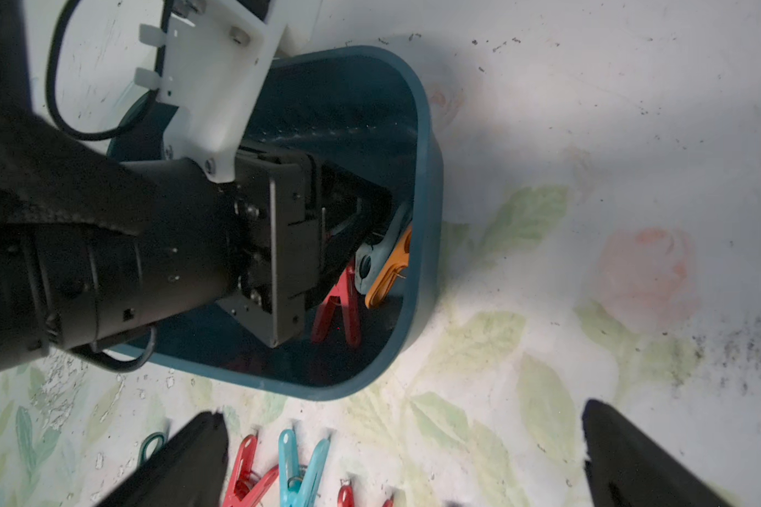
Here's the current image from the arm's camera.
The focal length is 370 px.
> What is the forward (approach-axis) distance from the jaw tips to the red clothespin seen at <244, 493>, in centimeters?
7.2 cm
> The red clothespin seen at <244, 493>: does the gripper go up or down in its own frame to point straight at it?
down
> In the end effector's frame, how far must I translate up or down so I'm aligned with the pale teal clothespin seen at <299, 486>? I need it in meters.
down 0.149 m
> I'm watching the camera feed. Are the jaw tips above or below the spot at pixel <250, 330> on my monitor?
below
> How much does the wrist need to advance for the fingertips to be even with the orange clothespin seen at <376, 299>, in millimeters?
117 mm
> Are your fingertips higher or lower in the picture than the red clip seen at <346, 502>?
higher
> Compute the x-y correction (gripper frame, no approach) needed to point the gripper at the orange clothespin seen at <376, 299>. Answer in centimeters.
left 1.2 cm; down 5.8 cm
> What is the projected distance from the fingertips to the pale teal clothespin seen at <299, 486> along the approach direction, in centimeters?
6.7 cm
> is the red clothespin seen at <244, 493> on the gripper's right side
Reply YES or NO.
NO
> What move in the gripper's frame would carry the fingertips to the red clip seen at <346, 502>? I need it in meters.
left 0.028 m; down 0.143 m; forward 0.056 m
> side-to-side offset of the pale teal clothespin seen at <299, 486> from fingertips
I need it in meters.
left 0.058 m
